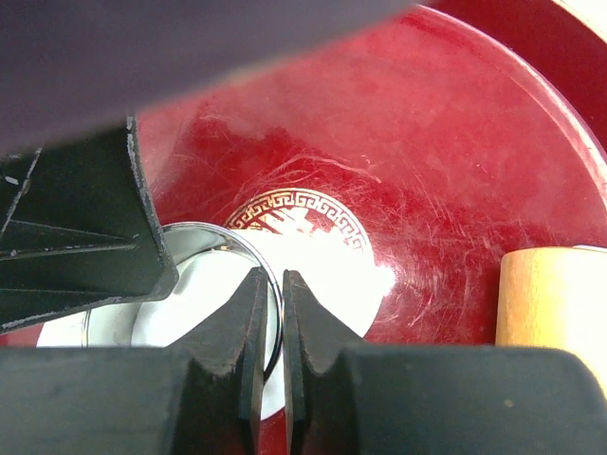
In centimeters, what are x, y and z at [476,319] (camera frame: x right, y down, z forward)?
(6.9, 3.7, 16.9)

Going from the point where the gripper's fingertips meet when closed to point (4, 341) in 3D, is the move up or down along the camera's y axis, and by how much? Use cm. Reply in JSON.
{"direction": "down", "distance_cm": 3.3}

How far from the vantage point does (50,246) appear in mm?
107

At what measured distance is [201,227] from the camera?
17.4 cm

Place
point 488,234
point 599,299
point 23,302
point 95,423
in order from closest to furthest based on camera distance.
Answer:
point 95,423, point 23,302, point 599,299, point 488,234

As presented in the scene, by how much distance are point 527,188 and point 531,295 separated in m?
0.06

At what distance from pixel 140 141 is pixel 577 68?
0.646ft

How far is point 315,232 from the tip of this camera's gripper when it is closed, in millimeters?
39

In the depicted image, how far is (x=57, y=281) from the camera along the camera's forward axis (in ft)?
0.38

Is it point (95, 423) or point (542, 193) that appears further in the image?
point (542, 193)

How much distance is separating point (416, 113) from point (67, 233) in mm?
152

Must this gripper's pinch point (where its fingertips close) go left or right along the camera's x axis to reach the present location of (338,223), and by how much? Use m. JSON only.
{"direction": "right", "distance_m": 0.026}

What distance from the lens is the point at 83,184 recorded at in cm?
10.4

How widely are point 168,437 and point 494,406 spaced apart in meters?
0.03

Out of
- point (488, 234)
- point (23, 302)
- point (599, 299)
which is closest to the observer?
point (23, 302)

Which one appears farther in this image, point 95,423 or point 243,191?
point 243,191

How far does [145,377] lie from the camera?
0.03 metres

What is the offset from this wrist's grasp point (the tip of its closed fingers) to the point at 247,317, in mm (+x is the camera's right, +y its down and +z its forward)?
(-3, 3, -53)

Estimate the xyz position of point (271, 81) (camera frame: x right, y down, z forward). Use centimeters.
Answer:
(-1.6, -7.1, 20.1)

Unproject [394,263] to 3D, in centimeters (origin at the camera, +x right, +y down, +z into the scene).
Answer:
(3.8, 1.5, 17.6)

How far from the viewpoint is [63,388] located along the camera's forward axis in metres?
0.03

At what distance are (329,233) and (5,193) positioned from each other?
0.12 m

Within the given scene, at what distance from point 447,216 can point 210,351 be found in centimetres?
13.3

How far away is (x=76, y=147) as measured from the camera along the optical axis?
0.10 meters

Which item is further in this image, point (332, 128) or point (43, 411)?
point (332, 128)

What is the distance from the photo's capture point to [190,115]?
19.9cm

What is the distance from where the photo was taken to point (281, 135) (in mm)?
193
